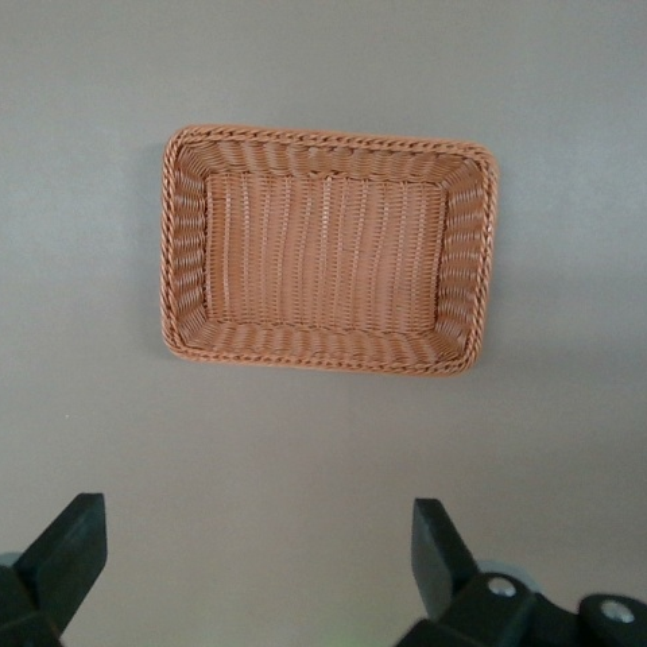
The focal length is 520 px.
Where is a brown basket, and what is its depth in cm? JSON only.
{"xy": [322, 250], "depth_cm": 60.0}
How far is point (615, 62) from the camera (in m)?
0.57
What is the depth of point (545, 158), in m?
0.58
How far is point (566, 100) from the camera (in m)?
0.57
